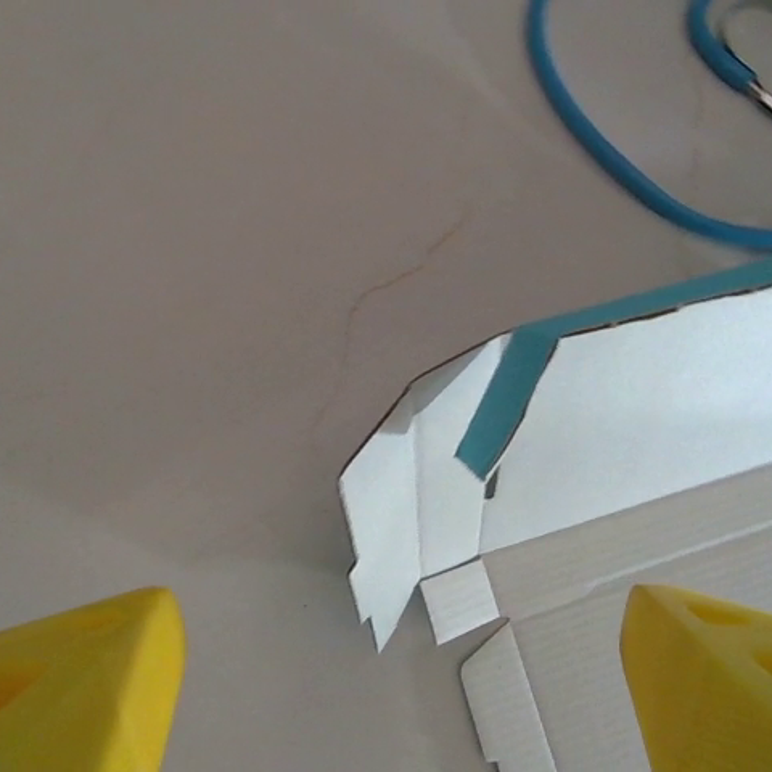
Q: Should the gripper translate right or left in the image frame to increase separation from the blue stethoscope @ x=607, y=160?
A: Left
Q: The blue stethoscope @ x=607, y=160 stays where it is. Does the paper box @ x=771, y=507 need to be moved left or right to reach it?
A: Left
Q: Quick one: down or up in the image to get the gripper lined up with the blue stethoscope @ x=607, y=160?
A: Up
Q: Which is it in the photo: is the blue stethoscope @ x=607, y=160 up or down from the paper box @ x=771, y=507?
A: Up
